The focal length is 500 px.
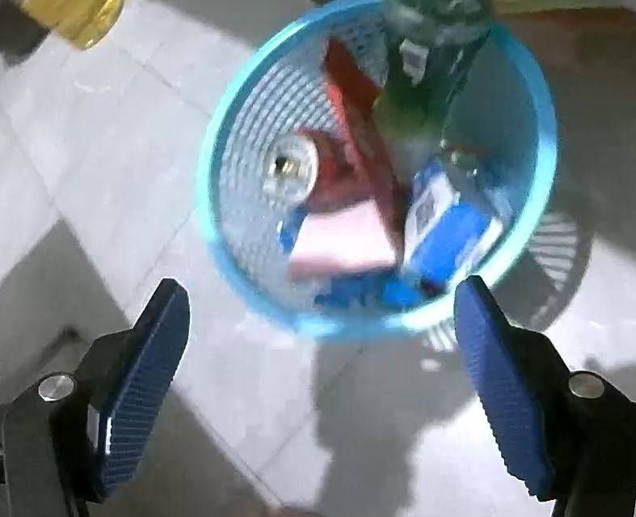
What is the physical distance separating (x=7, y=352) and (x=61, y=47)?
2.217 feet

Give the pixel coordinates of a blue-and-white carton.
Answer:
[444, 229]

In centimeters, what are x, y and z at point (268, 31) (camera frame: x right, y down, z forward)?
(-7.3, -32.6, 66.8)

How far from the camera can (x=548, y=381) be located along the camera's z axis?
0.084 meters

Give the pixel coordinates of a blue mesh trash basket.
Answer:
(230, 152)

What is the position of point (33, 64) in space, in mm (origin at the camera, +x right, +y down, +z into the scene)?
(-696, -438, 995)

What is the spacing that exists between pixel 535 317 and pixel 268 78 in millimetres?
330

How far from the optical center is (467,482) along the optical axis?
438 millimetres

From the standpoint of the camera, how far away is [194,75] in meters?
0.715

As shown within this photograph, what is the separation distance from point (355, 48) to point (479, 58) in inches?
4.46

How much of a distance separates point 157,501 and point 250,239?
0.408 metres

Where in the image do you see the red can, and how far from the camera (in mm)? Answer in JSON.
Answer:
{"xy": [291, 168], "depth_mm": 404}

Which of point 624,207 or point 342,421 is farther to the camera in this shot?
point 342,421

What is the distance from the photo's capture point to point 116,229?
707 millimetres

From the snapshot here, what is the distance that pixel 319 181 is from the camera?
39.2 centimetres

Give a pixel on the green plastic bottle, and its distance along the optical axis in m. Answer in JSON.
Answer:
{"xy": [428, 55], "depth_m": 0.287}

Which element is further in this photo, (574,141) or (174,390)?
(174,390)

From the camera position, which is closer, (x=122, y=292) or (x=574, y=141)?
(x=574, y=141)

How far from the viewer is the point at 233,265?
323 millimetres

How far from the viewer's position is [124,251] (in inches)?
27.16

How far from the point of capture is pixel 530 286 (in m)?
0.448
